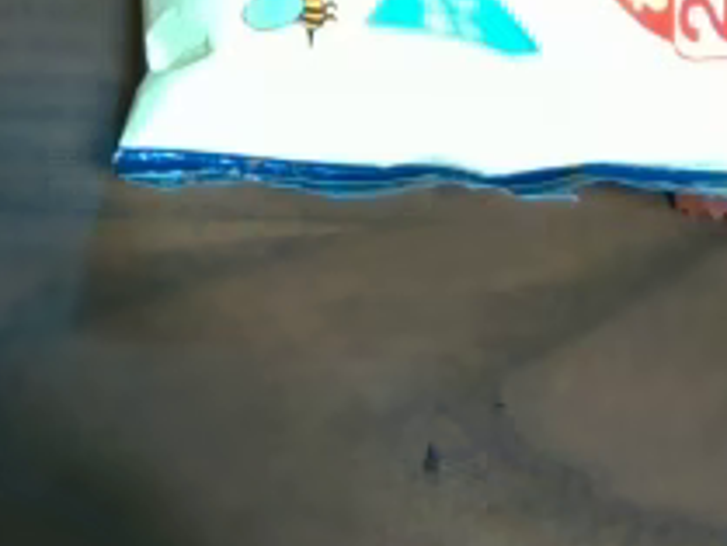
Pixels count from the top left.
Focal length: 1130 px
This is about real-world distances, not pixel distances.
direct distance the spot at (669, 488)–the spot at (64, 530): 0.112m
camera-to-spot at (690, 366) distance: 0.233m
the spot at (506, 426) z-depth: 0.210m
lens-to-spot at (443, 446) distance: 0.202m
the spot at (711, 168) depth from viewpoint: 0.206m
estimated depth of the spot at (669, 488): 0.221m
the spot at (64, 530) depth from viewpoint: 0.168m
